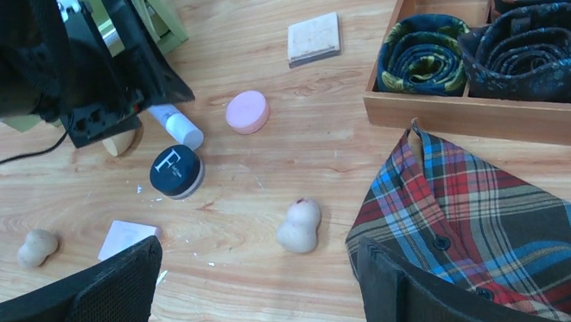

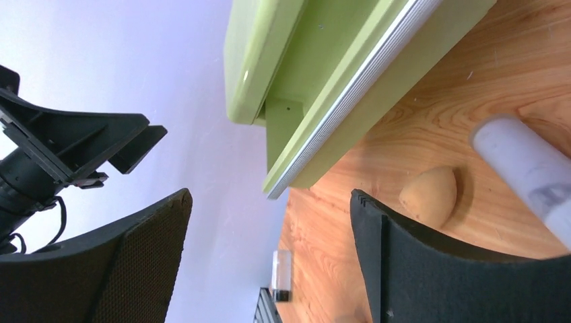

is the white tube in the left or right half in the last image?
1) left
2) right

2

